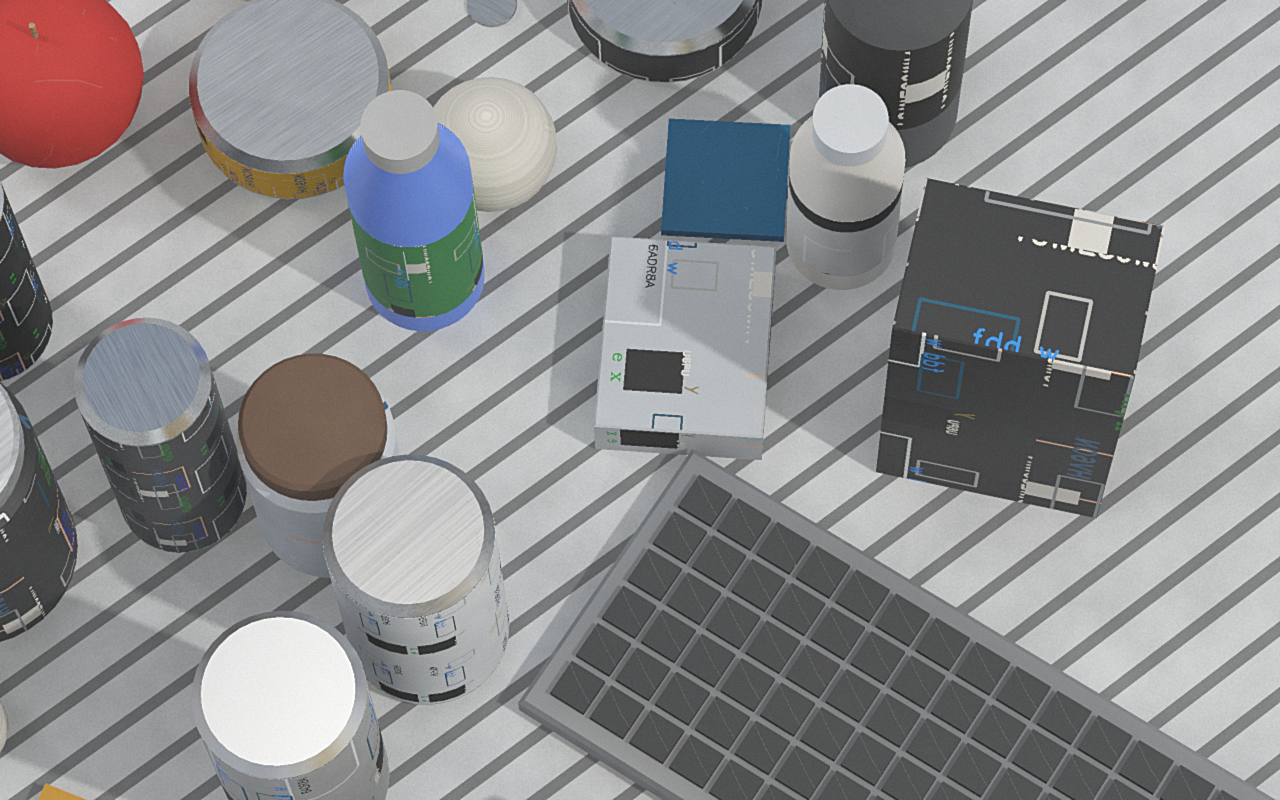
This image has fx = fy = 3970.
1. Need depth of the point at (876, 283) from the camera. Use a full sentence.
The distance between the camera and the point at (876, 283) comes out to 1.68 metres.
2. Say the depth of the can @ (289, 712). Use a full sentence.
Relative to the camera, the can @ (289, 712) sits at a depth of 1.49 metres.
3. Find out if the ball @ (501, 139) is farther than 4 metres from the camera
no
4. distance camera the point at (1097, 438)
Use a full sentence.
From where the picture was taken, the point at (1097, 438) is about 1.56 metres away.
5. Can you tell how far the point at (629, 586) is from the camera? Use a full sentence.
The depth of the point at (629, 586) is 1.62 metres.
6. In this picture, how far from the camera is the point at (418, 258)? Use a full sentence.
Relative to the camera, the point at (418, 258) sits at a depth of 1.60 metres.
